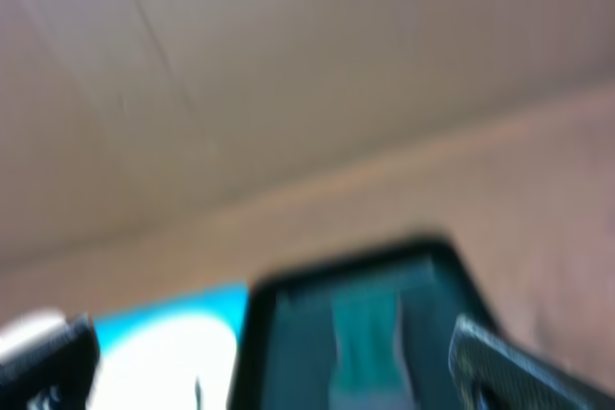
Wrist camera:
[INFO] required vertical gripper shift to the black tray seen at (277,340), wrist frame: down 182 mm
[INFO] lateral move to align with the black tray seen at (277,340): right 2 mm
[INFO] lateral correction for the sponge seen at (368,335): right 77 mm
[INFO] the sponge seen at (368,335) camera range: 302 mm
